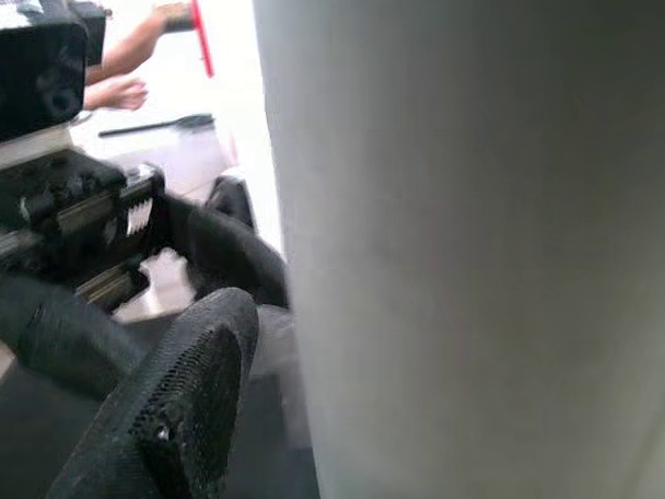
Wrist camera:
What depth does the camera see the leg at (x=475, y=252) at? It's about 5.1cm away.
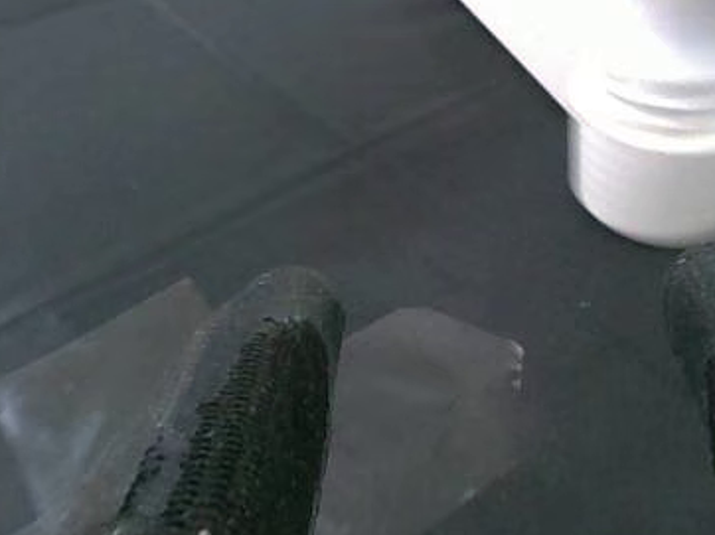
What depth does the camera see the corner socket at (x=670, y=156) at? It's about 20.8cm away.
